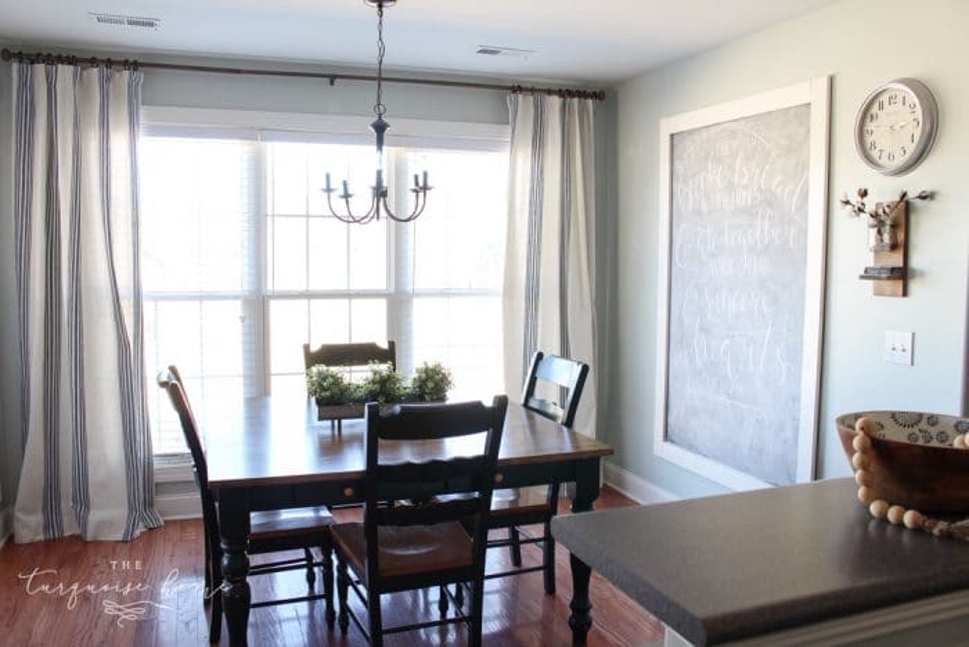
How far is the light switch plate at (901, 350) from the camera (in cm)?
297.1
